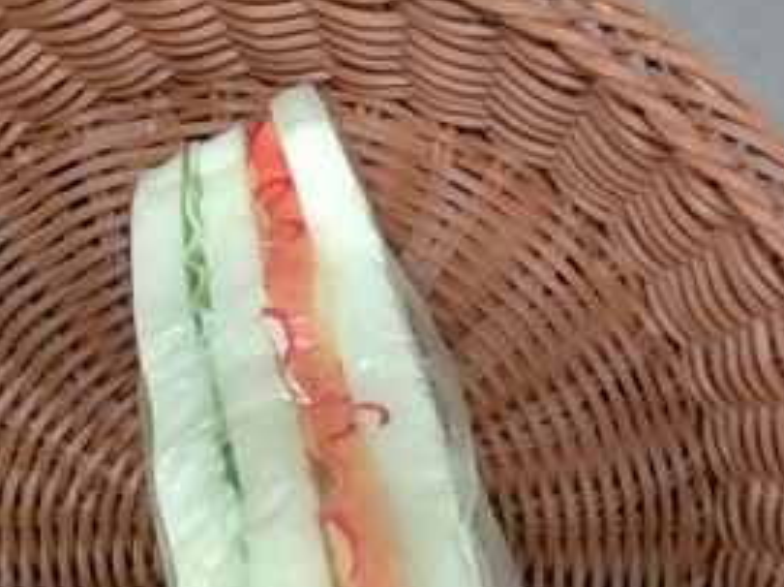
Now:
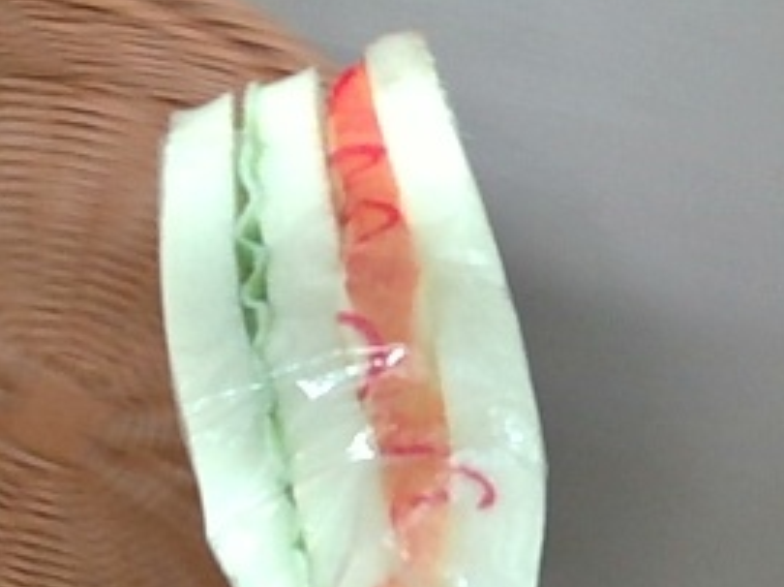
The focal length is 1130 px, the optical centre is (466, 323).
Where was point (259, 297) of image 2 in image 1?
moved
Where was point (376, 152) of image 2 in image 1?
moved
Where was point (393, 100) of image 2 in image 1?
moved
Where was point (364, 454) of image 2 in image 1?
moved
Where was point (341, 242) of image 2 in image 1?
moved
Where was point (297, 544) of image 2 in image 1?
moved
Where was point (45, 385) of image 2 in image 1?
hidden
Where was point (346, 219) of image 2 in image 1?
moved
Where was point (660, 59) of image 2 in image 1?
out of view
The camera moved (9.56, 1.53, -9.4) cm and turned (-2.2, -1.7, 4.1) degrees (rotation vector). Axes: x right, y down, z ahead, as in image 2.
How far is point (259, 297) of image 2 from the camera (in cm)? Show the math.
Match in image 1: it moved, so can't triangulate
Depth ~ 16.8 cm
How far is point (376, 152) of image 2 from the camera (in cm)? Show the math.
Match in image 1: it moved, so can't triangulate
Depth ~ 17.7 cm
